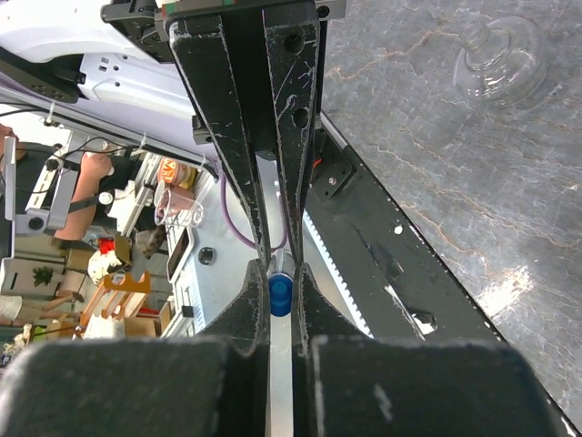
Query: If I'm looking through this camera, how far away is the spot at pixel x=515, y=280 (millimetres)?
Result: Looks like 307 mm.
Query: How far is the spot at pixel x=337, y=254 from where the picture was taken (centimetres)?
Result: Around 47.9 cm.
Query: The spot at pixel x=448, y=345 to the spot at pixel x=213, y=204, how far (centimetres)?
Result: Roughly 82.9 cm.
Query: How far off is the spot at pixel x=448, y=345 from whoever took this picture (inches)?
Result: Maybe 1.4 in.
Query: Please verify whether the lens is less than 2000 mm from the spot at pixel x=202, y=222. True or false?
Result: True.
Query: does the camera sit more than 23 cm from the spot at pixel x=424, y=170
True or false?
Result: True.
